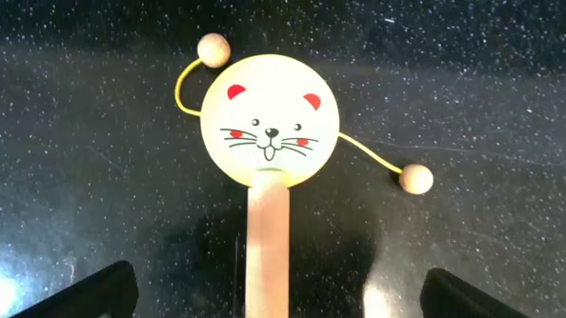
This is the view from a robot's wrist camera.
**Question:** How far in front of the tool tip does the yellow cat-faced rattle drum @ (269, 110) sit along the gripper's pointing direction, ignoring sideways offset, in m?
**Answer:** 0.042 meters

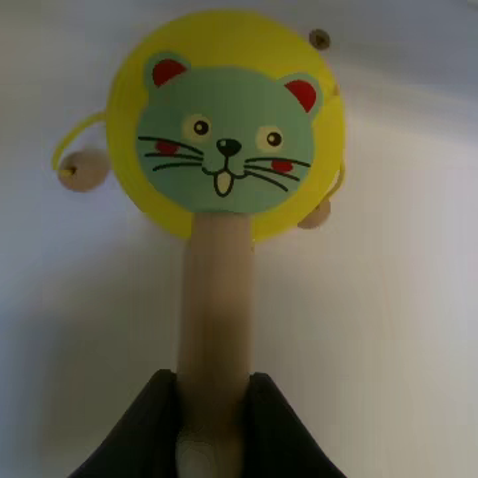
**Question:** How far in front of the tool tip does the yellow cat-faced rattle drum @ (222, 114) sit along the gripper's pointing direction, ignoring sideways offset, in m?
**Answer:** 0.020 meters

